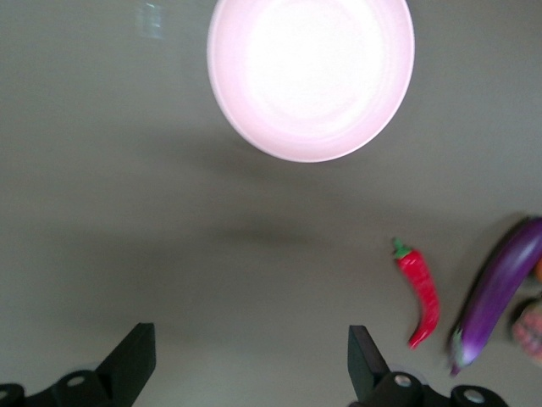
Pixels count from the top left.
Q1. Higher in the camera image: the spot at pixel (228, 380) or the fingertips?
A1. The fingertips are higher in the camera image.

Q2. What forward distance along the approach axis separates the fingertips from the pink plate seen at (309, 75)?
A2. Approx. 19.1 centimetres.

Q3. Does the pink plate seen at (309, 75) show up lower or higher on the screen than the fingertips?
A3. In the picture, the pink plate seen at (309, 75) appears higher than the fingertips.

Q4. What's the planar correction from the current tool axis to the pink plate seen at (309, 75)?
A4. It's 4.7 centimetres to the right and 18.2 centimetres up.

